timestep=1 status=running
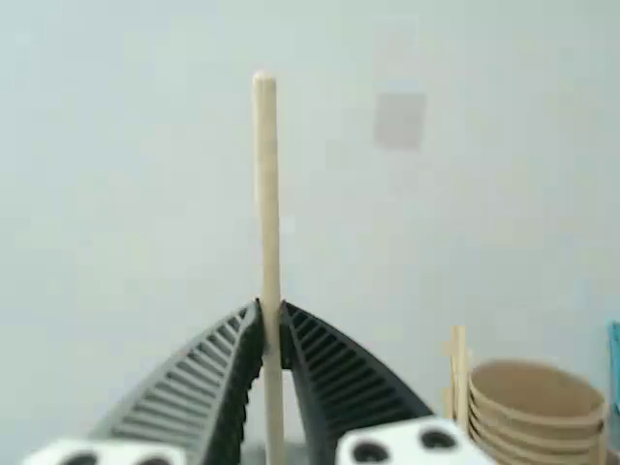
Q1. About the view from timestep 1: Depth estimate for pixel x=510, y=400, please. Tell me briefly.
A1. 26.9cm or so.

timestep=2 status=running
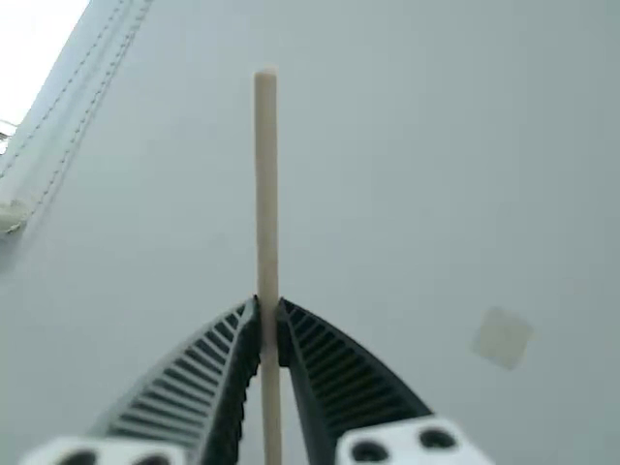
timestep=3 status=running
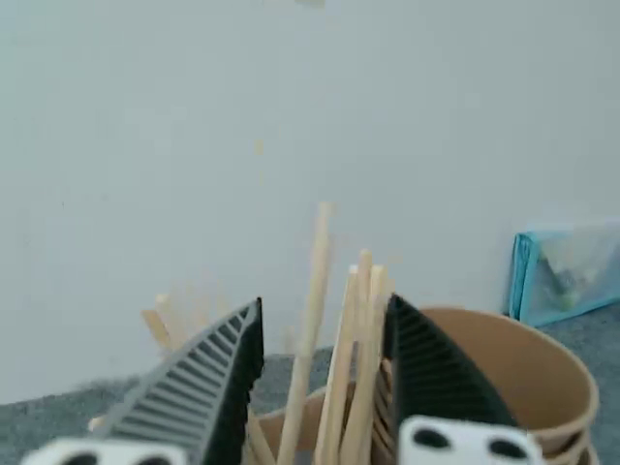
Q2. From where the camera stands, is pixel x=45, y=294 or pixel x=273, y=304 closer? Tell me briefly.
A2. Pretty sure it's pixel x=45, y=294.

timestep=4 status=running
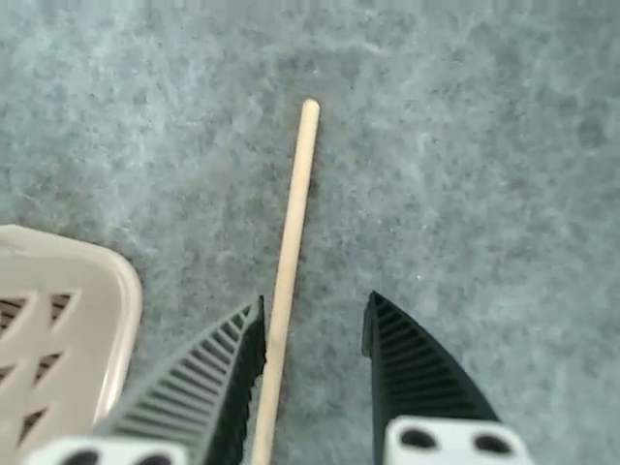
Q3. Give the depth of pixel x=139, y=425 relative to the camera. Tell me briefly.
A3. 8.0cm, roughly.

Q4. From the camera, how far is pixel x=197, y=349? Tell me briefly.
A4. 10.1cm, roughly.

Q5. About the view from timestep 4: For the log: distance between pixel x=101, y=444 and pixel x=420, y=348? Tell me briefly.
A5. Straight line: 6.7cm.

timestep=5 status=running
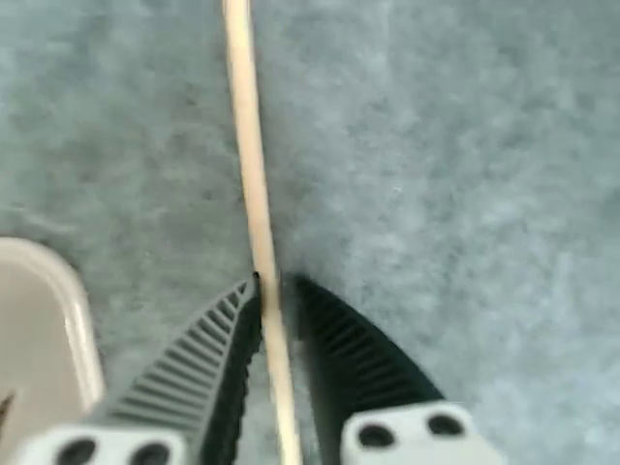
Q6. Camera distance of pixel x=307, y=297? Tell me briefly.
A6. 12.1cm or so.

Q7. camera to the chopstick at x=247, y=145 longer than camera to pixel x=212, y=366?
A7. Yes.

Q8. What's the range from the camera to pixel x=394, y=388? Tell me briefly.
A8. Somewhere near 8.3cm.

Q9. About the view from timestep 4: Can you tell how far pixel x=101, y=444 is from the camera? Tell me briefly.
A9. I'd estimate 7.3cm.

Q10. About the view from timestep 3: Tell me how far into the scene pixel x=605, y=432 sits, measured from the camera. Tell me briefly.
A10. 34.1cm or so.

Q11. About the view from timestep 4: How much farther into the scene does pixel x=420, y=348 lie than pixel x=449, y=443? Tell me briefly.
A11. 3.0cm more distance.

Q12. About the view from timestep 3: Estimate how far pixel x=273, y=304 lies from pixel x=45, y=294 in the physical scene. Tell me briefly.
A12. 18.7cm or so.

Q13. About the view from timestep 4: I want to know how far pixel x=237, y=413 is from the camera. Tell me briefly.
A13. Estimated at 10.0cm.

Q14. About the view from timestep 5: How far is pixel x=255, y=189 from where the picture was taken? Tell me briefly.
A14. About 14.0cm from the camera.

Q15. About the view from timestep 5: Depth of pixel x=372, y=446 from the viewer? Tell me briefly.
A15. It's roughly 7.3cm from the lens.

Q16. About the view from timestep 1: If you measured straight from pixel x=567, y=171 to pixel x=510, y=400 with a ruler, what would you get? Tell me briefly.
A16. Somewhere around 33.0cm.

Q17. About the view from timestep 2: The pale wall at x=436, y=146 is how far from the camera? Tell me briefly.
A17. Roughly 47.8cm from the viewpoint.

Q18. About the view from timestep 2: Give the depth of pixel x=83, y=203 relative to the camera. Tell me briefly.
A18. Looks like 43.6cm.

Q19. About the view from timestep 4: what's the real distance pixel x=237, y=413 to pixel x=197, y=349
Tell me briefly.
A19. About 1.7cm.

